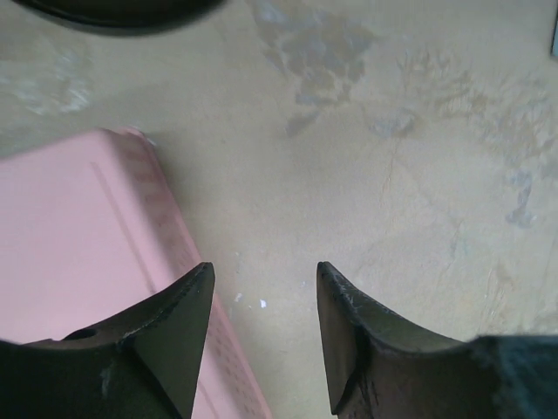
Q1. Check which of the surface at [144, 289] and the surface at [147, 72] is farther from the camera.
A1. The surface at [147, 72].

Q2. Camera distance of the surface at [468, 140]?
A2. 31.8 centimeters.

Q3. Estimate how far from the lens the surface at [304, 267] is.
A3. 29.0 centimeters.

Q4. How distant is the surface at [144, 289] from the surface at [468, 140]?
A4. 30.4 centimeters.

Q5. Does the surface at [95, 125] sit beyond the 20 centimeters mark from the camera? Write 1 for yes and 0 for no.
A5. 1

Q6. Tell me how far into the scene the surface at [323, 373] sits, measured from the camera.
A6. 30.1 centimeters.

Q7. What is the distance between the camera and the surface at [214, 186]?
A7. 26.8 centimeters.

